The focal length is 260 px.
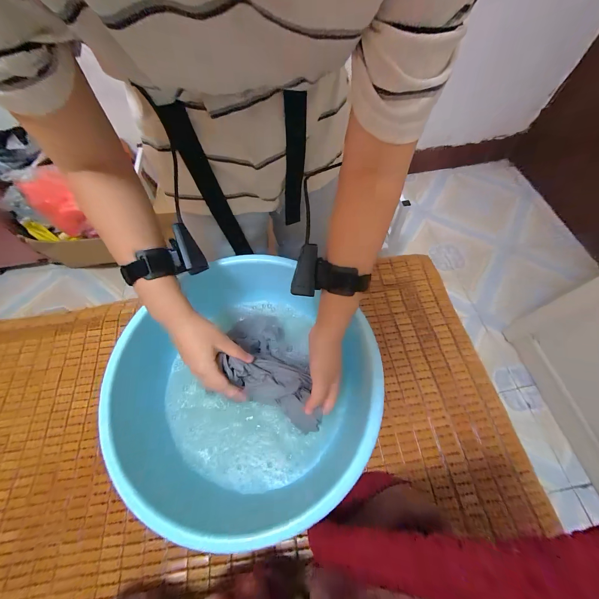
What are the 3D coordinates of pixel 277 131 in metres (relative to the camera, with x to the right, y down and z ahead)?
(-0.030, -0.228, 0.349)

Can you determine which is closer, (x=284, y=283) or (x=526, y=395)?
(x=284, y=283)

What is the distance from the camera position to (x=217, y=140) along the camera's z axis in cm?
33.8

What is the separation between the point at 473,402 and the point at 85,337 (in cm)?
76.5

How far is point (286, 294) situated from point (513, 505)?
0.49 meters

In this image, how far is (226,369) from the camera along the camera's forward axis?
352 millimetres

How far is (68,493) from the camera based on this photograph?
414 millimetres

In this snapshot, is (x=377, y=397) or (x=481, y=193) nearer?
(x=377, y=397)

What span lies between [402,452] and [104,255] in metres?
1.46

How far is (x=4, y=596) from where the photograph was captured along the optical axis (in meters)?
0.36

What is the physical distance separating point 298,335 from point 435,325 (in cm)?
28.5

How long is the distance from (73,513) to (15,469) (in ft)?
0.45

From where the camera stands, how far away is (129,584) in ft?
1.21

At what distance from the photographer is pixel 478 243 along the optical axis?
46.22 inches

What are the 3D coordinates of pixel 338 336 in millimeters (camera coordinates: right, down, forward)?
(52, 49, 340)

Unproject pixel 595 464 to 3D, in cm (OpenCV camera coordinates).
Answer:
(89.8, 50.1, 77.8)

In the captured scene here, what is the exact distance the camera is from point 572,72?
3.287ft

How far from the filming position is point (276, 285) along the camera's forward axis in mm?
529

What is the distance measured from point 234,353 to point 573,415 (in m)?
1.10

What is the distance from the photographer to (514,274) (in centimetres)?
107.8

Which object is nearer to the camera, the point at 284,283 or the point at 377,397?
the point at 377,397

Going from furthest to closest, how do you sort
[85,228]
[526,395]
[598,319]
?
1. [85,228]
2. [526,395]
3. [598,319]

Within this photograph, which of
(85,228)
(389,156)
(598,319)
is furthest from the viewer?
(85,228)
